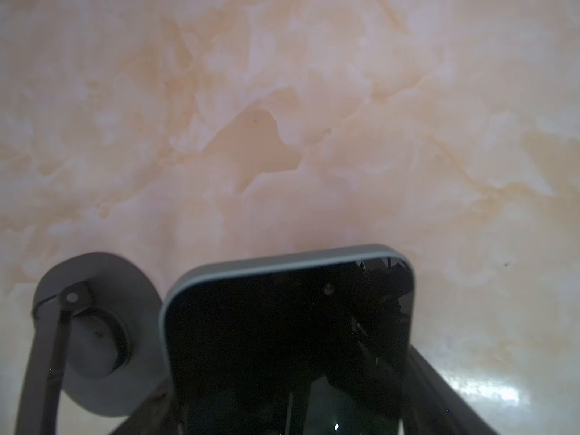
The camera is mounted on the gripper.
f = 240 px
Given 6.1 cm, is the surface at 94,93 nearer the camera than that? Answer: no
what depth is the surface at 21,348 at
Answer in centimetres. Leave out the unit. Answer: 14.5
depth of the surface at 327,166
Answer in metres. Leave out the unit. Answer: 0.097
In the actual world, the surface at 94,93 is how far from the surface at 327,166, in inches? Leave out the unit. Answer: 4.4
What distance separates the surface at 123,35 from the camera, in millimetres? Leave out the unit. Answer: 109
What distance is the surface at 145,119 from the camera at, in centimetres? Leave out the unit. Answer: 11.2
